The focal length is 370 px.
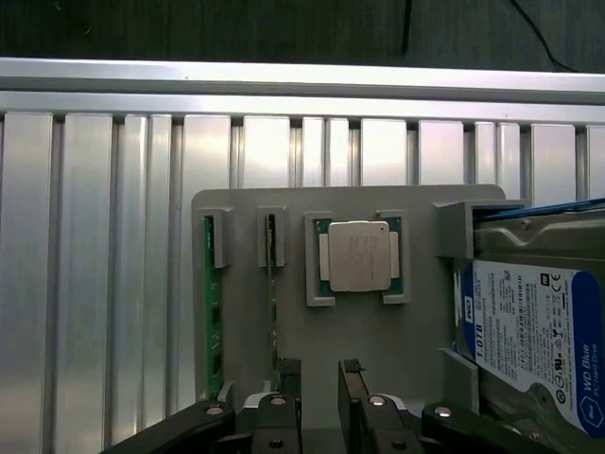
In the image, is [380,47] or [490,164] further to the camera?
[380,47]

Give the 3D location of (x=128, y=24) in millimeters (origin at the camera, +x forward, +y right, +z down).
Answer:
(1086, -512, -611)

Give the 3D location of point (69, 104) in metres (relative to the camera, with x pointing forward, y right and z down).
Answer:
(0.246, -0.155, -0.085)

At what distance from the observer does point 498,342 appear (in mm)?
188

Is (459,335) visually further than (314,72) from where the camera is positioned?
No

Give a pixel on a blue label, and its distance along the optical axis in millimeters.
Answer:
[588, 345], 132 millimeters

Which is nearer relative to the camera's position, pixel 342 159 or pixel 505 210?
pixel 505 210

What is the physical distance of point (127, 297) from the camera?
24.4 centimetres

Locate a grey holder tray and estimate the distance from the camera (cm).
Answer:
(416, 313), 24.3 cm

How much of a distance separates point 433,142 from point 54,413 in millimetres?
310

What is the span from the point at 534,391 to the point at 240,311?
162mm

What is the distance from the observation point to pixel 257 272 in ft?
0.786

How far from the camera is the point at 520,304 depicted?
0.556ft

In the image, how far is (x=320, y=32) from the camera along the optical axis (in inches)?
43.80

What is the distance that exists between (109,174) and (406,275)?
8.07 inches

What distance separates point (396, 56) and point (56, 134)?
3.568 ft

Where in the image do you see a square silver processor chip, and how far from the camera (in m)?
(357,256), 0.229 m

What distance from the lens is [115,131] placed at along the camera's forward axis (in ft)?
0.828

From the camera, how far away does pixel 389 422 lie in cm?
9.4

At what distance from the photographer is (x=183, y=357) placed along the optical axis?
0.243 meters
